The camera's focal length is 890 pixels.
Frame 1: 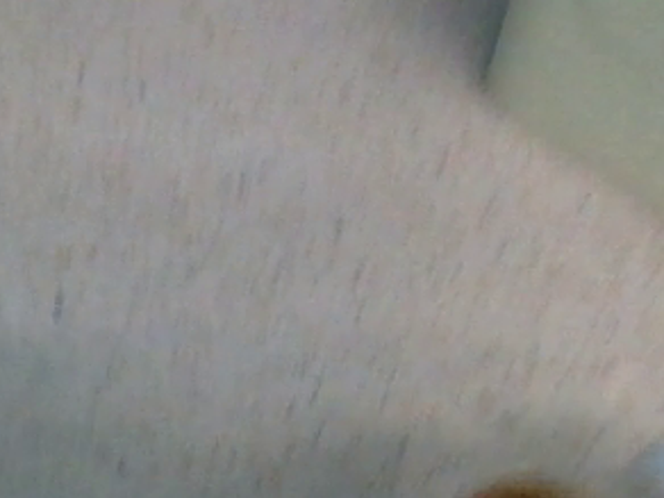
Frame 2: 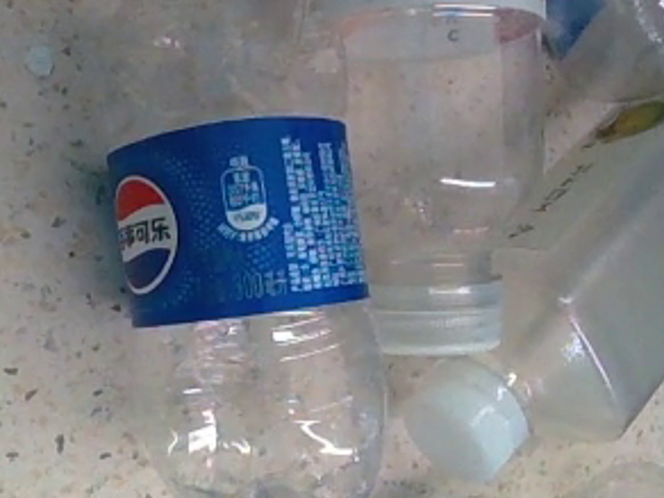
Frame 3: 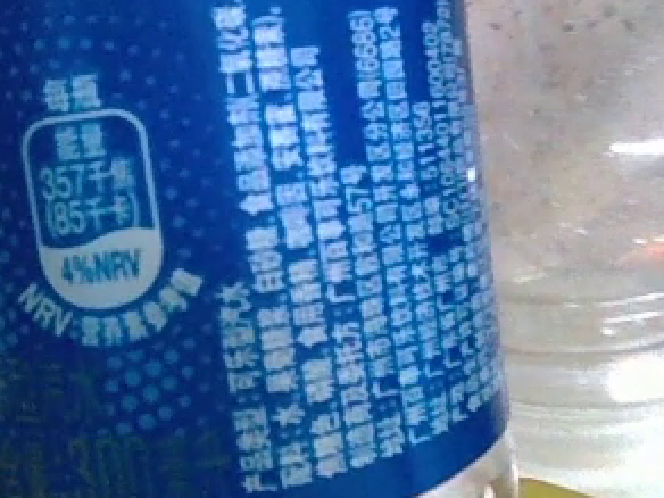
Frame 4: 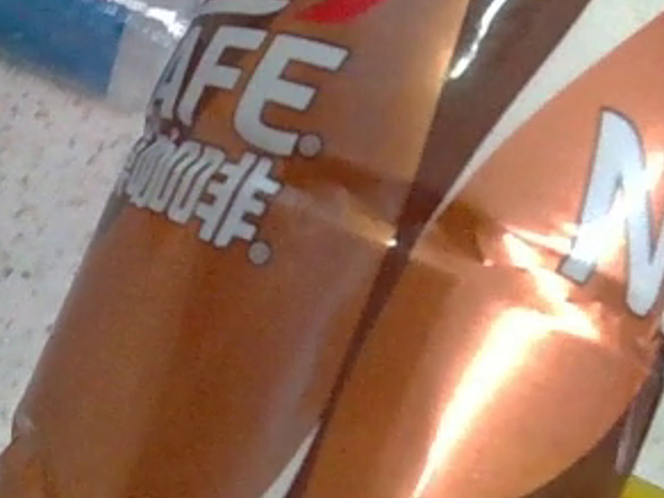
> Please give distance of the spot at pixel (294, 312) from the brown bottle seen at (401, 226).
About 1.0 centimetres.
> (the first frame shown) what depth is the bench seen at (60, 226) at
About 28.0 centimetres.
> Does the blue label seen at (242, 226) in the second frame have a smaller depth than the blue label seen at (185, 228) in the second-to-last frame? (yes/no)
No.
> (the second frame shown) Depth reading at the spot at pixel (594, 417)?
About 25.6 centimetres.
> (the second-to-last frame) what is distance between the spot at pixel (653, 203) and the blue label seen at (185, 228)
About 7.8 centimetres.
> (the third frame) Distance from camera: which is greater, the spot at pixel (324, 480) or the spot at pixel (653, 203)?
The spot at pixel (653, 203).
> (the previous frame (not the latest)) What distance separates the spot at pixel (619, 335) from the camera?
About 12.1 centimetres.
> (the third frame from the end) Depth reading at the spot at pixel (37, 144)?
About 21.0 centimetres.
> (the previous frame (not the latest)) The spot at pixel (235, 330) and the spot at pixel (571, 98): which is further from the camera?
The spot at pixel (571, 98).
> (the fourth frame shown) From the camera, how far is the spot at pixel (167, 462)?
About 6.5 centimetres.
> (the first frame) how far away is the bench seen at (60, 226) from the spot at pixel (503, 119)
About 17.4 centimetres.
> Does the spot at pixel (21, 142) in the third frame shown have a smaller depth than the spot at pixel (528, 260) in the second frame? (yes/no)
Yes.
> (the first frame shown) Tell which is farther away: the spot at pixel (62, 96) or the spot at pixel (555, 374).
The spot at pixel (62, 96).
